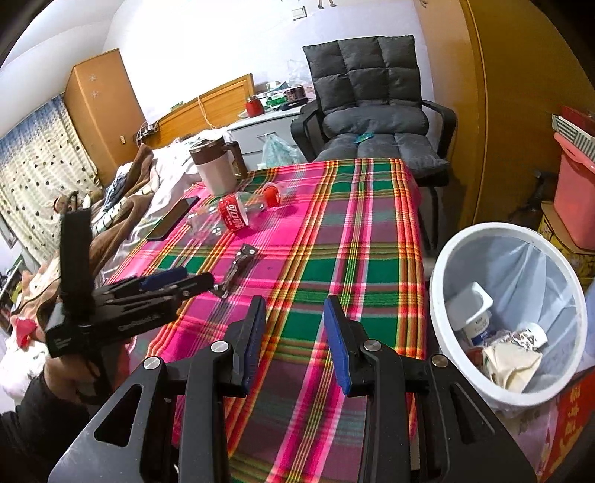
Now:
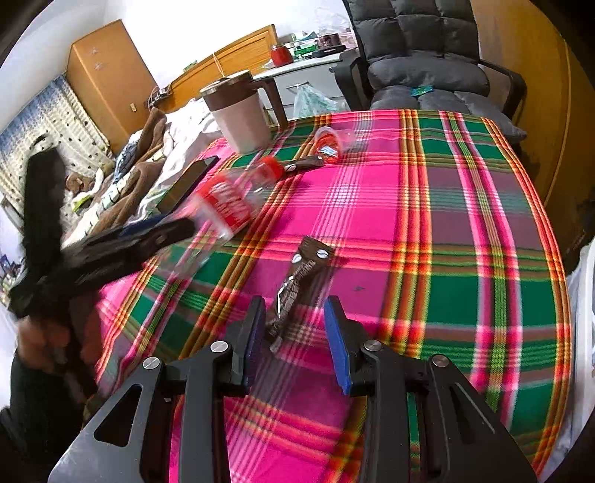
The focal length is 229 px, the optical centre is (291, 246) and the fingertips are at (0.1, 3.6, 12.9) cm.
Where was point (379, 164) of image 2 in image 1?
[299, 202]
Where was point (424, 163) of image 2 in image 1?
[327, 199]
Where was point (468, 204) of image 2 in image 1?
[346, 221]
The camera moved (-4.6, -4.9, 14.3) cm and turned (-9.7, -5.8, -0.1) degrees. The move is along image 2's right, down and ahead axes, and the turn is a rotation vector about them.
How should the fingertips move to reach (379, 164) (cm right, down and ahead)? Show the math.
In image 1: (299, 202)
Lens distortion: too large to triangulate
Depth ≈ 22.6 cm
Right of the camera ≈ 9.7 cm
Down from the camera ≈ -9.0 cm
From the fingertips = (right, down, depth) - fingertips = (9.7, -9.0, 22.6) - (0.1, 3.6, 12.9) = (9.6, -12.6, 9.7) cm
Between the fingers? no
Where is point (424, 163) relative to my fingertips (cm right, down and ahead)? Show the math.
In image 1: (327, 199)
Lens distortion: too large to triangulate
Depth ≈ 20.4 cm
Right of the camera ≈ 14.3 cm
Down from the camera ≈ -8.9 cm
From the fingertips = (right, down, depth) - fingertips = (14.3, -8.9, 20.4) - (0.1, 3.6, 12.9) = (14.2, -12.5, 7.5) cm
Between the fingers? no
